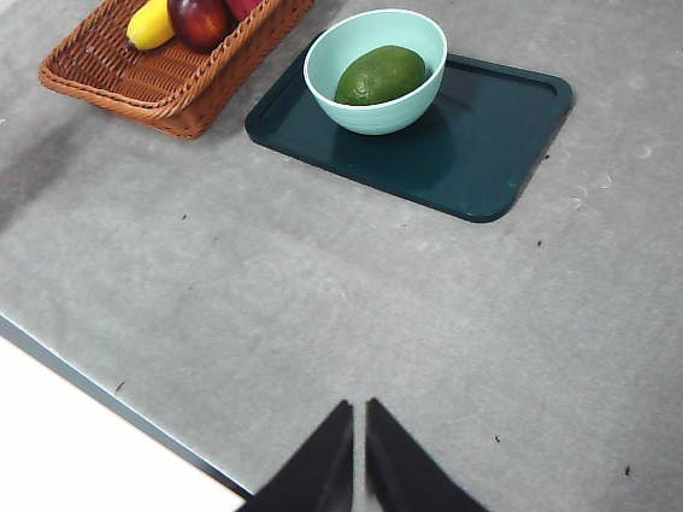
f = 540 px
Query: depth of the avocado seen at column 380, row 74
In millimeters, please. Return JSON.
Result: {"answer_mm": 445}
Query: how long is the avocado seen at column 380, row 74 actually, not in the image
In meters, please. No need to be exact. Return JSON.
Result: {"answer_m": 0.08}
